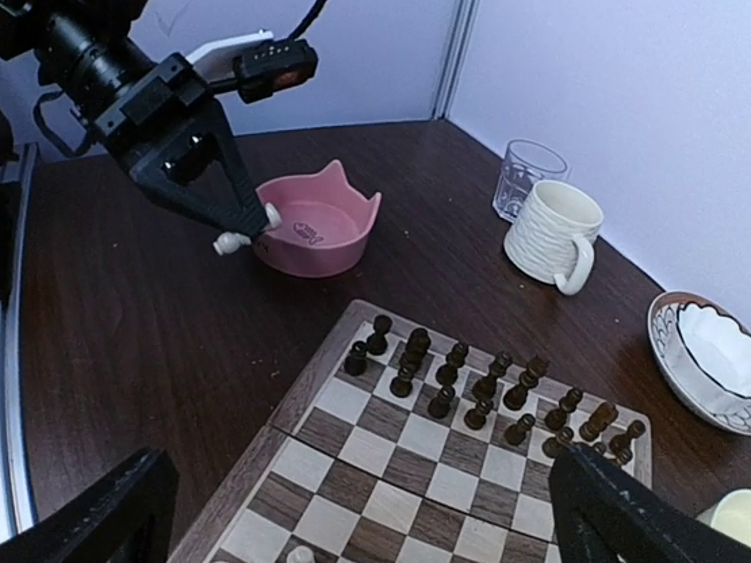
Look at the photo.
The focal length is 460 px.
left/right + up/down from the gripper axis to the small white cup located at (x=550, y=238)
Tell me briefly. Go 20.3 centimetres to the right and 10.3 centimetres down.
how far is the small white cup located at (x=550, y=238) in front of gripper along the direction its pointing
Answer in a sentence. The forward distance from the fingertips along the gripper's axis to the small white cup located at (x=550, y=238) is 36.0 centimetres.
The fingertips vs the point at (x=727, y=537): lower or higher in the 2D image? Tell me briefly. The fingertips are higher in the 2D image.
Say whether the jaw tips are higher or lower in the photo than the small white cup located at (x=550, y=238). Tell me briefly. In the photo, the jaw tips appear lower than the small white cup located at (x=550, y=238).
